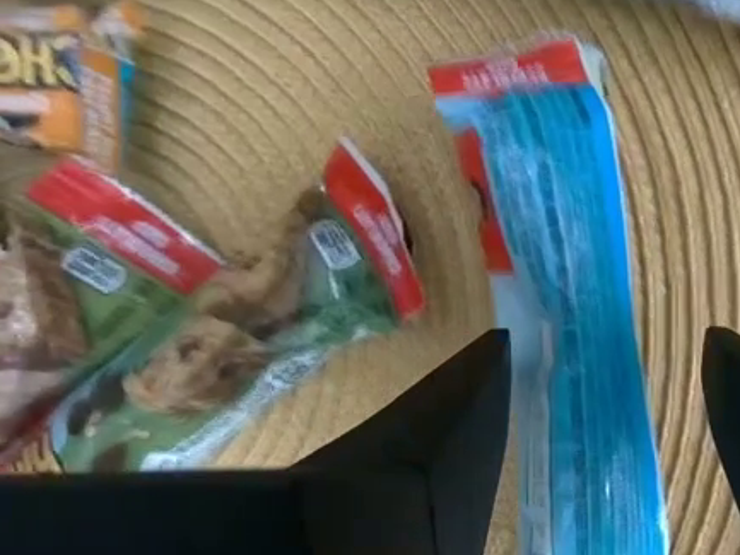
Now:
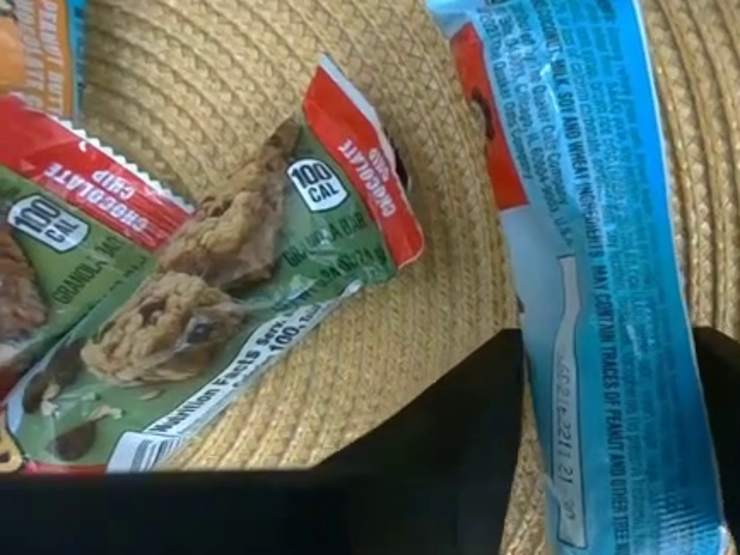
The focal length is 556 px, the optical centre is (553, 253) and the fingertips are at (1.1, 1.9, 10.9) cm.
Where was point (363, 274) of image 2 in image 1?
[370, 324]
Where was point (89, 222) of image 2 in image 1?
[129, 268]
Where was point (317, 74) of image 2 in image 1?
[336, 149]
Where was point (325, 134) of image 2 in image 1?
[342, 202]
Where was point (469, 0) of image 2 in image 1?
[472, 106]
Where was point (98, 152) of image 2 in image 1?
[139, 206]
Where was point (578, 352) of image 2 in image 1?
[552, 401]
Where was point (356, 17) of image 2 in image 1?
[370, 99]
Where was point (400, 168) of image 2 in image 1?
[407, 236]
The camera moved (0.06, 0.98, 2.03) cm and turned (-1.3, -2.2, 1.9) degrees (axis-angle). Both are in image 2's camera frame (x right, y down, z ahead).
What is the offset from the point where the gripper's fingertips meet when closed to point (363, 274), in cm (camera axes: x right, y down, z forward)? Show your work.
Same point in image 1: (370, 324)
Lens distortion: small
Without the rotation = (370, 324) rotated by (1.3, 2.2, -1.9) degrees = (396, 316)
Shift in y = 316 - 274 = 42 px
Pixels from centre = 316 - 253 = 63 px
Depth = (focal length * move down - pixels from centre * move ahead) / shift = (556 * 0.98 - 63 * 2.03) / 42 = (544.88 - 127.89) / 42 = 416.99 / 42 = 9.9 cm
Right of the camera = (x - centre x) * depth / focal length = (363 - 553) * 9.9 / 556 = -3.4 cm
Down from the camera = (y - centre y) * depth / focal length = (274 - 253) * 9.9 / 556 = 0.4 cm
Offset = (right, down, depth) - fingertips = (-3.4, 0.4, 9.9) - (1.1, 1.9, 10.9) = (-4.5, -1.5, -1.0) cm
Is that point where the fingertips would close? maybe
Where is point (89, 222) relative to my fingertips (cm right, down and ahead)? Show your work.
Same point in image 1: (129, 268)
Lens distortion: small
Without the rotation = (129, 268) rotated by (1.3, 2.2, -1.9) degrees = (163, 268)
Shift in x = 163 - 89 = 74 px
Pixels from centre = 163 - 553 = -390 px
Depth = (focal length * move right - pixels from centre * move ahead) / shift = (556 * 0.06 - (-390) * 2.03) / 74 = (33.36 - (-791.7)) / 74 = 825.06 / 74 = 11.1 cm
Right of the camera = (x - centre x) * depth / focal length = (89 - 553) * 11.1 / 556 = -9.3 cm
Down from the camera = (y - centre y) * depth / focal length = (222 - 253) * 11.1 / 556 = -0.6 cm
Offset = (right, down, depth) - fingertips = (-9.3, -0.6, 11.1) - (1.1, 1.9, 10.9) = (-10.4, -2.5, 0.2) cm
Is that point where the fingertips would close? no
